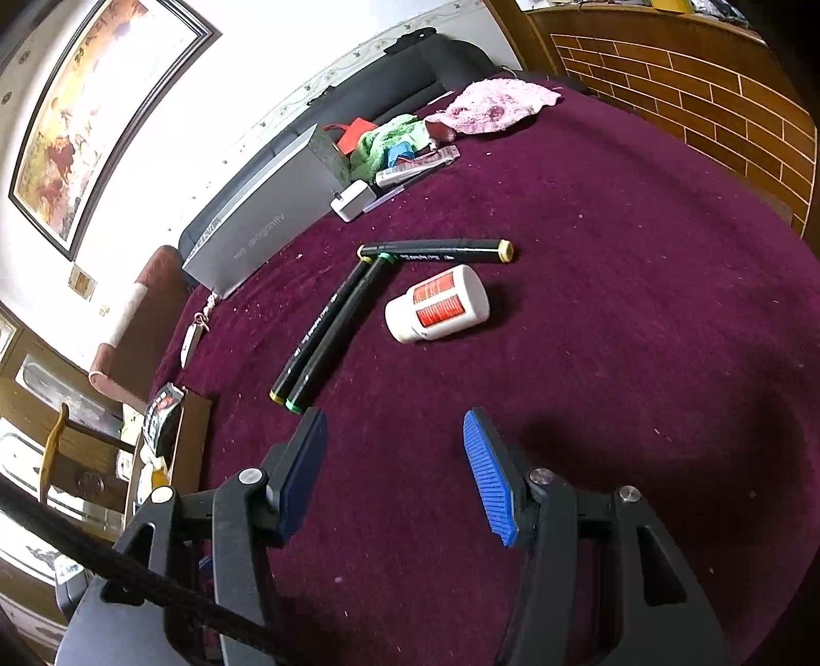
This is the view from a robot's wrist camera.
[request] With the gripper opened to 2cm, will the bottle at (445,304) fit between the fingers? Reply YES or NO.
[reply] NO
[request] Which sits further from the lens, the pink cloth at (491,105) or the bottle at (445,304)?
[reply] The pink cloth
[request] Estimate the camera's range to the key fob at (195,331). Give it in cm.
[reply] Roughly 45.8cm
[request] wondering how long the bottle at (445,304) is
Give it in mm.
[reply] Roughly 61mm
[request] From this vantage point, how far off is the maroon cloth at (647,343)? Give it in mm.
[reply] Roughly 118mm
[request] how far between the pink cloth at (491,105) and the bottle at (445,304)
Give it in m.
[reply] Roughly 0.271m
